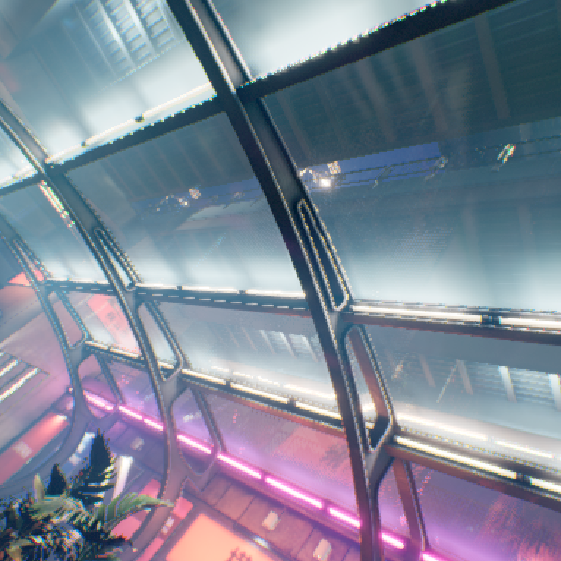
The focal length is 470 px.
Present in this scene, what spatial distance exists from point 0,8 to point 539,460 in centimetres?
2959

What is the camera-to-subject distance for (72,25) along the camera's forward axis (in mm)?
21618

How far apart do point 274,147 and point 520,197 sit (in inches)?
398

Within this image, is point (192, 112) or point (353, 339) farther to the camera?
point (353, 339)

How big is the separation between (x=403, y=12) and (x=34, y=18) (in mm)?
16791

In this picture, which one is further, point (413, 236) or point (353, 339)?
point (413, 236)

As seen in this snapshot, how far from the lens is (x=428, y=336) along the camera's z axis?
17297 mm

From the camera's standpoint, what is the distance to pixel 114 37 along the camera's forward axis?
19886 mm

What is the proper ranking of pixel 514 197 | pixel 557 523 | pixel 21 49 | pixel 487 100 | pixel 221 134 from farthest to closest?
pixel 557 523 → pixel 21 49 → pixel 221 134 → pixel 514 197 → pixel 487 100

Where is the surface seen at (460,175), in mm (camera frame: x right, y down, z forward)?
(6392, -3690, 16682)

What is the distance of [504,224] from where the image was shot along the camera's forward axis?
48.0ft

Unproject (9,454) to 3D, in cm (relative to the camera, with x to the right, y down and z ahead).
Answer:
(-1304, 845, 2244)

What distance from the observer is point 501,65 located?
39.9ft

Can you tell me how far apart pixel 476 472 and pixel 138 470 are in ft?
44.9

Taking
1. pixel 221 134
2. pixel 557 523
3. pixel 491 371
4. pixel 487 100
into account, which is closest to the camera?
pixel 487 100

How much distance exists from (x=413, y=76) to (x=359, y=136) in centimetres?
280

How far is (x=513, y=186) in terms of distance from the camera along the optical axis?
14385 millimetres

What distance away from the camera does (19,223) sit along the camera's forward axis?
125 feet

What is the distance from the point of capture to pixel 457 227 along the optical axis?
15741 millimetres

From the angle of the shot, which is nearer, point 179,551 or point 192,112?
point 192,112

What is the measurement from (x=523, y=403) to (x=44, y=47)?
2773 cm

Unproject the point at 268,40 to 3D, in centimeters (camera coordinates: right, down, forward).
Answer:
(-33, -689, 1387)

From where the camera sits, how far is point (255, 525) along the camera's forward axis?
13.1 metres
